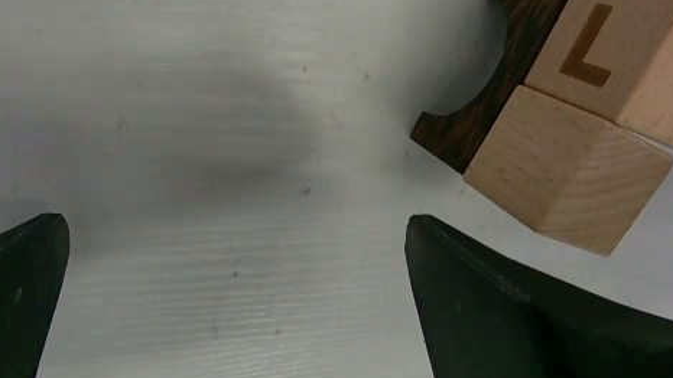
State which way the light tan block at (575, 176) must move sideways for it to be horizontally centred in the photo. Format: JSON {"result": "left"}
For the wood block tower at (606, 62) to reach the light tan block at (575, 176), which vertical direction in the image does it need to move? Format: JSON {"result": "down"}
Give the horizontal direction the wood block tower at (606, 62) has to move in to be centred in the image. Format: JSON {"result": "left"}
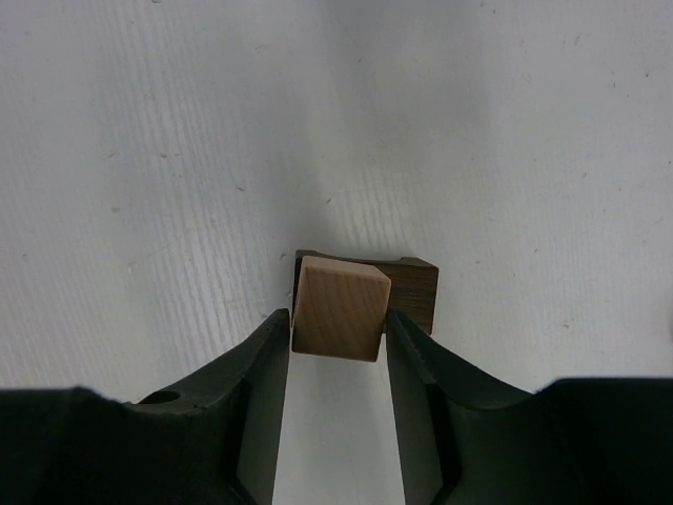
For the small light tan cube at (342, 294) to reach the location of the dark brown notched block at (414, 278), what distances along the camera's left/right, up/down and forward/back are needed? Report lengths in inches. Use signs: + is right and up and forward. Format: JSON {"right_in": 1.2, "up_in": 0.1, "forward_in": 1.5}
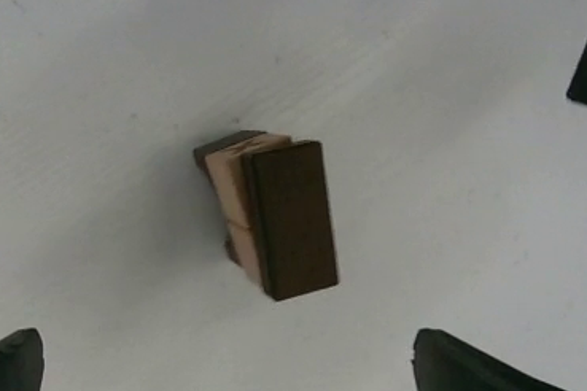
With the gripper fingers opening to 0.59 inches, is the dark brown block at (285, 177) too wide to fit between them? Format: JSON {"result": true}
